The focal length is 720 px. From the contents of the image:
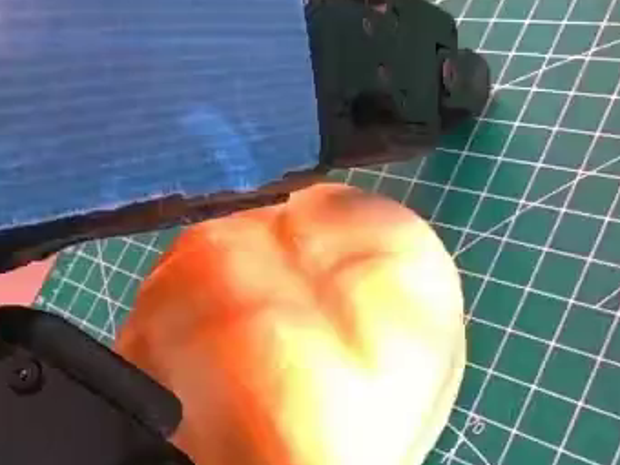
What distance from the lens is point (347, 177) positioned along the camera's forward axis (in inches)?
7.65

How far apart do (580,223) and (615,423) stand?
0.146ft

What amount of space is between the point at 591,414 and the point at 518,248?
0.041m

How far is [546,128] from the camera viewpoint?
171mm

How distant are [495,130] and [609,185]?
0.033 m

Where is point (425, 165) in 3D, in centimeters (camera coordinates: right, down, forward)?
(2.9, -1.7, 18.4)

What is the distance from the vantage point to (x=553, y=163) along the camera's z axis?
0.166m

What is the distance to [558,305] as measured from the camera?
148mm

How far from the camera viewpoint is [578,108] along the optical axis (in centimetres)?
17.0

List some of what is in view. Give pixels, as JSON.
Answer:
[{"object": "bun", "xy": [305, 354]}]

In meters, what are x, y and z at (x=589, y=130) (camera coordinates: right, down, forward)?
(0.063, -0.023, 0.165)

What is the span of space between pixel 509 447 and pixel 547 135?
74mm

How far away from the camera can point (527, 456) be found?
136mm

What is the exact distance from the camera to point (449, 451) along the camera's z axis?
14.4cm

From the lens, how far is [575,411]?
13.6cm
